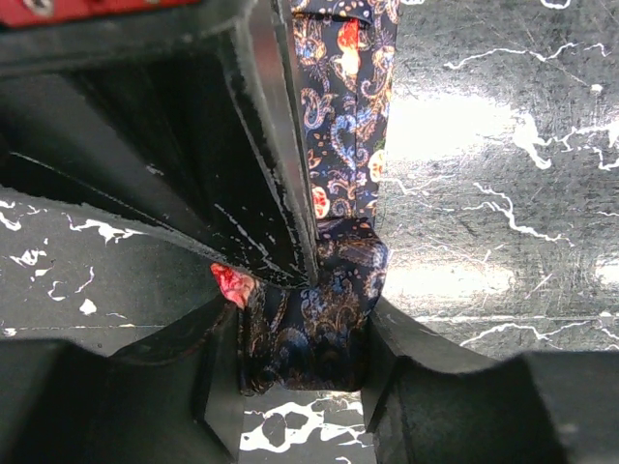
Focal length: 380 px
What depth does the camera see pixel column 229, row 232 at?
1) 0.052 m
2) 0.030 m
3) 0.090 m
3

Find the distance between pixel column 278, row 446 and the camera.
1) 0.084 m
2) 0.041 m
3) 0.172 m
4) 0.354 m
3

Need depth of pixel column 566, row 96 from the camera.
1) 0.637 m
2) 0.141 m
3) 0.300 m
4) 0.067 m
2

Is the camera closer to pixel column 300, row 309 than to pixel column 262, row 158?
1) No
2) Yes
1

Tell me the distance between pixel column 289, row 165 and pixel column 566, row 96.
1) 0.031 m
2) 0.132 m
3) 0.015 m
4) 0.064 m
2

Is pixel column 181, row 377 more distant from the camera than 0.1 m?
1) No
2) Yes
1

From the viewpoint of this shot, is pixel column 289, row 165 under 0.053 m away?
1) Yes
2) No
2

